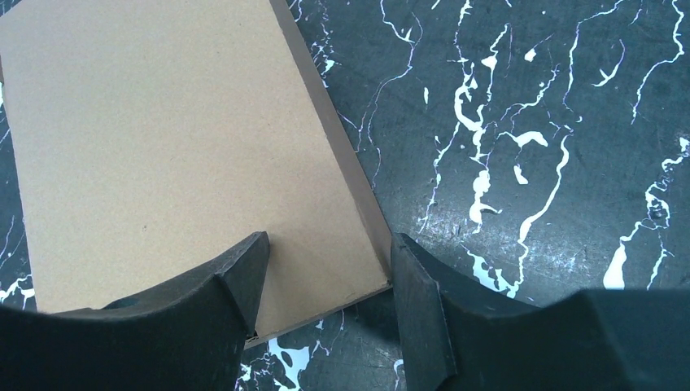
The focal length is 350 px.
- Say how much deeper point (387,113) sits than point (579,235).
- Roughly 0.039 m.
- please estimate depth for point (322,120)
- Roughly 0.165 m.
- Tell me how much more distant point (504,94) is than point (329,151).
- Roughly 0.039 m.
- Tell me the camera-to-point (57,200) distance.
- Roughly 0.190 m.
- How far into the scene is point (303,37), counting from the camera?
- Roughly 0.238 m.
